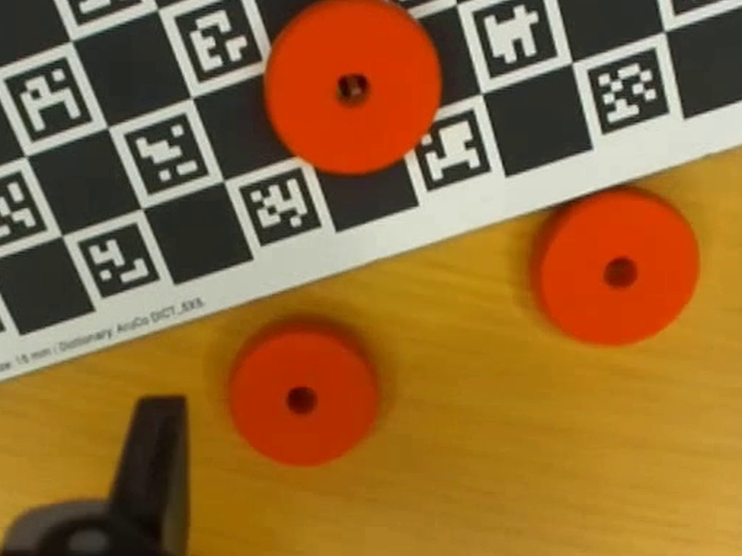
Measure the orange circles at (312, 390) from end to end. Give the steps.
Physical size ≈ 3.7 cm
Endpoints: (226, 390), (380, 390)
Size in the image = 380 - 226 = 154 px
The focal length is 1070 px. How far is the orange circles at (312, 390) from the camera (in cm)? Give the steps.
Depth = focal length · physical size / size in the image = 1070 · 3.7 / 154 = 25.7 cm
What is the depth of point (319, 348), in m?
0.251
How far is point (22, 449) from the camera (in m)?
0.276
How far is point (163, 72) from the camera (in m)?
0.233
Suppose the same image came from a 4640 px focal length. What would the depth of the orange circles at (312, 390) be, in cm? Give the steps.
Depth = focal length · physical size / size in the image = 4640 · 3.7 / 154 = 111.5 cm
